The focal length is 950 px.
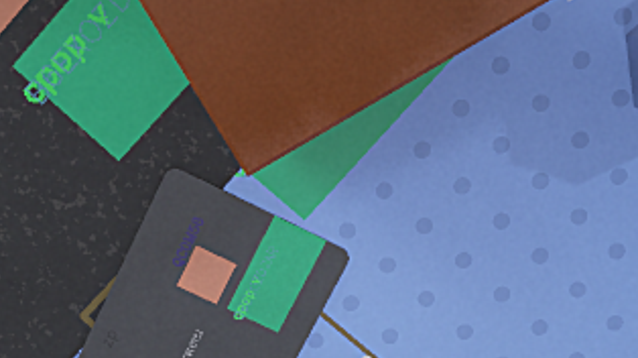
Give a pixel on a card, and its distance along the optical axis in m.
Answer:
(196, 338), 0.257 m

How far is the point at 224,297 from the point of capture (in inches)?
10.02

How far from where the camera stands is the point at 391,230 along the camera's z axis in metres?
0.253

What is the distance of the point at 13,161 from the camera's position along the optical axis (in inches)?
9.71

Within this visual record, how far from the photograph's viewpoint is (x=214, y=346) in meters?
0.257

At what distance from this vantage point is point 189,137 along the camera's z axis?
0.247m

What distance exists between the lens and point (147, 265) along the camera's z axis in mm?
252

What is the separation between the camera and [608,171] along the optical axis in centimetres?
25.2

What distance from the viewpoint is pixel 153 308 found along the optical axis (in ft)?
0.835
